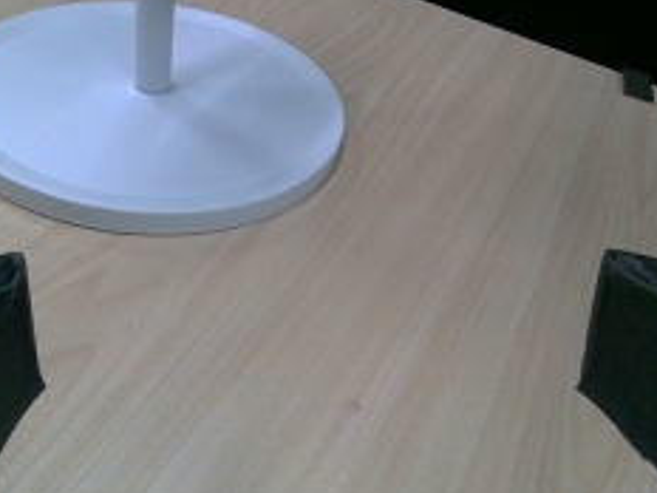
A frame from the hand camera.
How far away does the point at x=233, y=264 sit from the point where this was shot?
0.255 m
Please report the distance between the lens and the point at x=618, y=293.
0.089 m
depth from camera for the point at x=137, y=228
0.252 m
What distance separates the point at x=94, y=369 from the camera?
0.204 m
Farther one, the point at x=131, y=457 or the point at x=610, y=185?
the point at x=610, y=185
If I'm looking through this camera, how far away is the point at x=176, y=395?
0.205 m
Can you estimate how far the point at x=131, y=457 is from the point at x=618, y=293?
0.151 m
